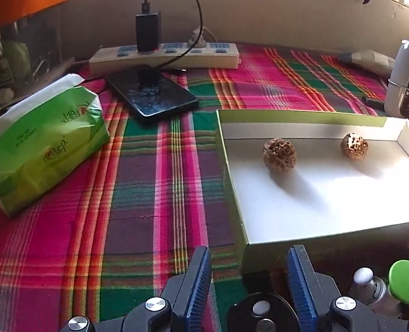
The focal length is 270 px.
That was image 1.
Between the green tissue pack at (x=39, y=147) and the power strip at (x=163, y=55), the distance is 26.7 centimeters.
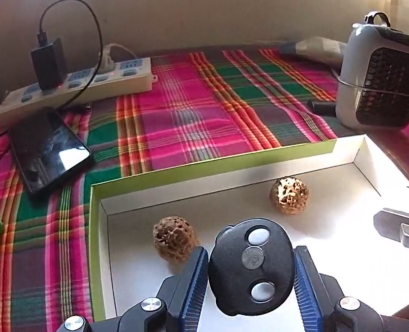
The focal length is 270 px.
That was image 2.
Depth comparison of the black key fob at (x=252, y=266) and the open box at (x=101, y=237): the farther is the open box.
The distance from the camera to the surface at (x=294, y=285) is 9.8 centimeters.
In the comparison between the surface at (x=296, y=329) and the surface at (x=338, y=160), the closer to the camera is the surface at (x=296, y=329).
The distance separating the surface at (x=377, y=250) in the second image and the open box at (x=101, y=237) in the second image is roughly 20.5 centimeters.
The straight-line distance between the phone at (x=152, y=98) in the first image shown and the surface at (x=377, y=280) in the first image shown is 29.7 centimeters.
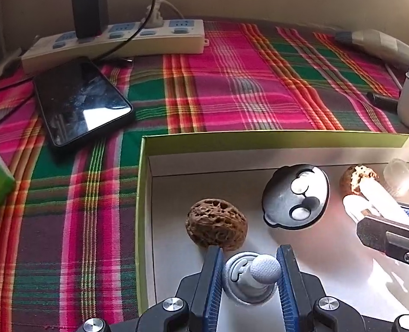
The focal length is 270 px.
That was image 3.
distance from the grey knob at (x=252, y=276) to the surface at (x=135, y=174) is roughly 11.0 centimeters
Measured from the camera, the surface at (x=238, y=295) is 10.5 centimeters away.
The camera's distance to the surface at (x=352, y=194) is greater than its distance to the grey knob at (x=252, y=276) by 5.6 centimeters.
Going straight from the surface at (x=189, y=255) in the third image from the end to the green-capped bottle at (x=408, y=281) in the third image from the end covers 14.6 centimeters.
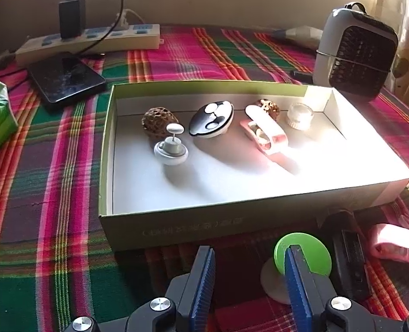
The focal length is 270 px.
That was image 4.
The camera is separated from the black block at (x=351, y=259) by 13.4 centimeters.
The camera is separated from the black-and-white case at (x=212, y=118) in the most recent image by 22.9 centimeters.
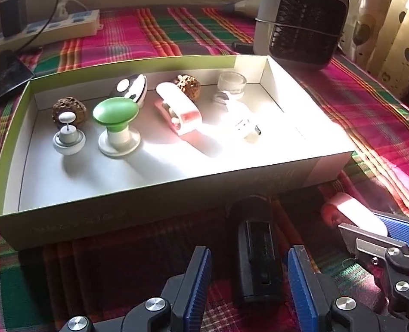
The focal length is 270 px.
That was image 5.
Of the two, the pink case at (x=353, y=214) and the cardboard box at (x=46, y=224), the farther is the pink case.
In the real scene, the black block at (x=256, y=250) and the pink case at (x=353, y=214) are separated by 7.5 centimeters, point to point.
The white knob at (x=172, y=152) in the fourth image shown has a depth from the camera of 19.6 centimeters.
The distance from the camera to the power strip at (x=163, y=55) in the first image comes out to 40.3 centimeters.
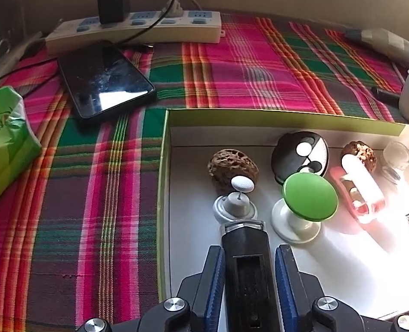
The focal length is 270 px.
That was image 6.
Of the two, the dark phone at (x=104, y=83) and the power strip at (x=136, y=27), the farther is the power strip.
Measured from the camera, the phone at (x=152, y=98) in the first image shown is 31.5 centimeters away.
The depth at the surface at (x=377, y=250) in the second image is 16.5 centimeters.
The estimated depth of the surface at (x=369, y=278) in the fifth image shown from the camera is 13.9 centimeters.
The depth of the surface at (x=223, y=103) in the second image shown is 32.6 centimeters.
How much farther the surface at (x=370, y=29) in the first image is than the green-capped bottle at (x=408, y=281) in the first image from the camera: 39.7 centimeters.
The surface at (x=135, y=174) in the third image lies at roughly 17.7 centimeters from the camera.
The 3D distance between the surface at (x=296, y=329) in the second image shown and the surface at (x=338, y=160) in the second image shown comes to 16.3 centimeters.
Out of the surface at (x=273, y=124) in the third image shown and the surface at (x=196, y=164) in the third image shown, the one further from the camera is the surface at (x=273, y=124) in the third image shown.
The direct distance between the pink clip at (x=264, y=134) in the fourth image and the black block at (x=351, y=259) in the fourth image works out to 12.9 centimeters.
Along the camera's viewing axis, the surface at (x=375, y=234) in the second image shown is 17.6 centimeters out.
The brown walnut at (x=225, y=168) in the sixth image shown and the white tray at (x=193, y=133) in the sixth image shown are 4.7 centimeters apart.
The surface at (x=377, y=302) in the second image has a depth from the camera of 13.6 centimeters.
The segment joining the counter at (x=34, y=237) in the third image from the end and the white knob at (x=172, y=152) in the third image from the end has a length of 11.9 centimeters.
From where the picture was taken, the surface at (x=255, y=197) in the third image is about 16.5 centimeters away.
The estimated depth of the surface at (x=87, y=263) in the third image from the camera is 13.4 centimeters.
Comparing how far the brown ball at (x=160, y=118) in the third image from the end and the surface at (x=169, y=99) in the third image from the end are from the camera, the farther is the surface at (x=169, y=99) in the third image from the end.
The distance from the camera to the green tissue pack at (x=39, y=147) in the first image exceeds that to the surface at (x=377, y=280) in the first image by 7.1 centimeters.
